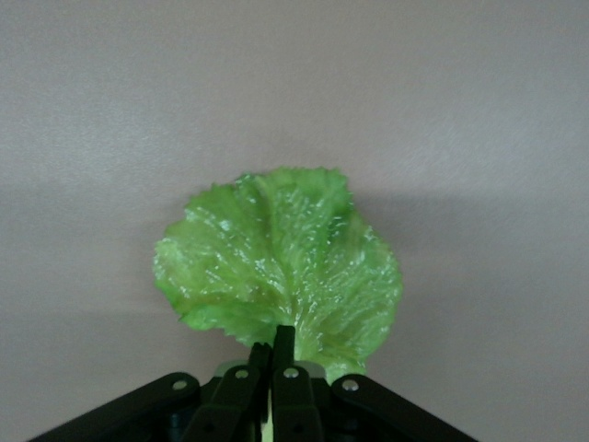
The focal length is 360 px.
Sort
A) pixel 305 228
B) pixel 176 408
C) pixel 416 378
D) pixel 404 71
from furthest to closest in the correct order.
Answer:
1. pixel 416 378
2. pixel 404 71
3. pixel 305 228
4. pixel 176 408

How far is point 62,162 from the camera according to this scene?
0.175m

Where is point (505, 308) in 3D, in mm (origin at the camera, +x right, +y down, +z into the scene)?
(126, 51, 214)

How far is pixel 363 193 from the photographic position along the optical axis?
19.5 cm

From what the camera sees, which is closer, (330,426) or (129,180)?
(330,426)

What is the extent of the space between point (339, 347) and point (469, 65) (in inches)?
6.46

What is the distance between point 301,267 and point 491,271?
0.125 m

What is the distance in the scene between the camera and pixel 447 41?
7.49 inches

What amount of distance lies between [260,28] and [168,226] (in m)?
0.109

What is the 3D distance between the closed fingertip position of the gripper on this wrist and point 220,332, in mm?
44

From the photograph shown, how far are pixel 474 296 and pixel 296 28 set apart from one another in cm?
18.0

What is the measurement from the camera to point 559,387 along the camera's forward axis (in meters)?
0.225

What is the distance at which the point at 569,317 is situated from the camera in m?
0.220

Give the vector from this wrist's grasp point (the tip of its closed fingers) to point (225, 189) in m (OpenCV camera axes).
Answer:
(-0.025, -0.079, 0.008)

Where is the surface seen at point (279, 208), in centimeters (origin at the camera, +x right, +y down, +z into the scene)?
(-0.8, -0.8, 16.5)

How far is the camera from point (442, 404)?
0.217 meters

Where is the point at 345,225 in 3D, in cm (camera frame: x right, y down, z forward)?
(2.3, 0.0, 17.1)

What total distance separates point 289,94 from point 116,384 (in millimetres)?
180

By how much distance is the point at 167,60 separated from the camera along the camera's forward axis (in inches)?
6.89

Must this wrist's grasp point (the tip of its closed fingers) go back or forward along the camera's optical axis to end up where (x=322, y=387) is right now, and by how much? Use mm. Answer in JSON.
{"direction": "back", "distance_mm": 47}

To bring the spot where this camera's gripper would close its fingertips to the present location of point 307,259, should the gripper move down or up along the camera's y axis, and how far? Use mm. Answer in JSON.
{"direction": "up", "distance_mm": 47}

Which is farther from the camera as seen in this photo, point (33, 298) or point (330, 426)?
point (33, 298)

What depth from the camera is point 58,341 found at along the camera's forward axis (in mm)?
185

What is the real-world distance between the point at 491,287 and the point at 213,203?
6.64 inches

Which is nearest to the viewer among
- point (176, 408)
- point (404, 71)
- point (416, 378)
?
point (176, 408)

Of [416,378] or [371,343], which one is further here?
[416,378]

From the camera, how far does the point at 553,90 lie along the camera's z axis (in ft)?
0.658
